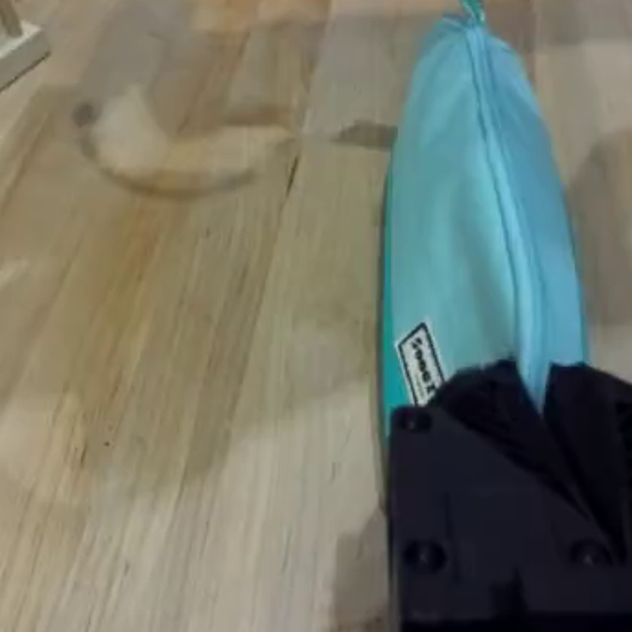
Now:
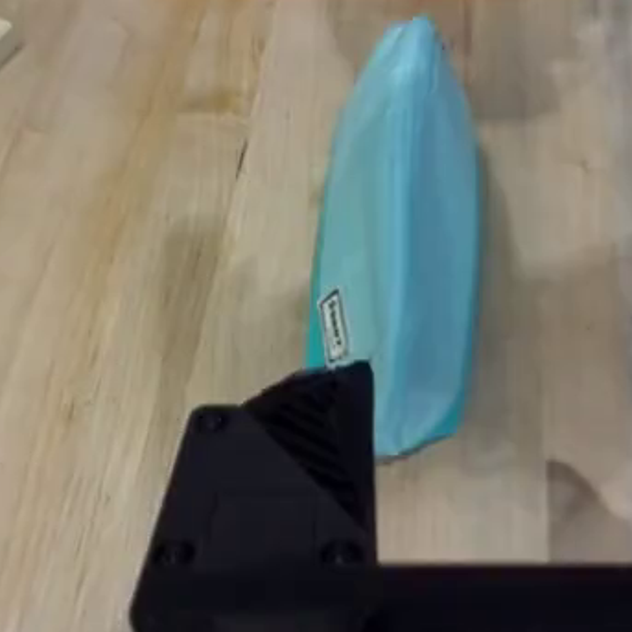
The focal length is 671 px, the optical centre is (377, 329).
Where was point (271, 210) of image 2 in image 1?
[328, 229]
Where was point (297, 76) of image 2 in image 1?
[352, 96]
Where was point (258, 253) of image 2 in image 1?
[315, 274]
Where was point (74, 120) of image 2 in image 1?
[103, 129]
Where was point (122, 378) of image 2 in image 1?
[150, 413]
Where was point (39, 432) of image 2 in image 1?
[41, 478]
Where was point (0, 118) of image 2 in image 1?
[18, 125]
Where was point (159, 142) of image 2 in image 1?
[199, 155]
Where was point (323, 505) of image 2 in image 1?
on the gripper
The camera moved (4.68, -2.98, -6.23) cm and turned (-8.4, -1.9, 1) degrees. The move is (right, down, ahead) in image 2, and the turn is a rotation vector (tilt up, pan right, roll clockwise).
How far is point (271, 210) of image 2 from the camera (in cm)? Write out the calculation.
Match in image 1: (328, 229)
Lens distortion: small
Corrected for the turn = (328, 229) rotated by (8.4, 1.9, -1) degrees = (346, 126)
Parallax in y = 126 - 210 = -84 px
Pixels from centre = 126 - 329 = -203 px
Depth = (focal length * move down - pixels from centre * move ahead) / parallax = (671 * (-2.98) - (-203) * (-6.23)) / (-84) = (-1999.58 - 1264.69) / (-84) = -3264.27 / (-84) = 38.9 cm
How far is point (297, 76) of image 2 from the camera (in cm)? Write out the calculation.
Match in image 1: (352, 96)
Lens distortion: small
Corrected for the turn = (352, 96) rotated by (8.4, 1.9, -1) degrees = (368, -20)
Parallax in y = -20 - 76 = -96 px
Pixels from centre = -20 - 329 = -349 px
Depth = (focal length * move down - pixels from centre * move ahead) / parallax = (671 * (-2.98) - (-349) * (-6.23)) / (-96) = (-1999.58 - 2174.27) / (-96) = -4173.85 / (-96) = 43.5 cm
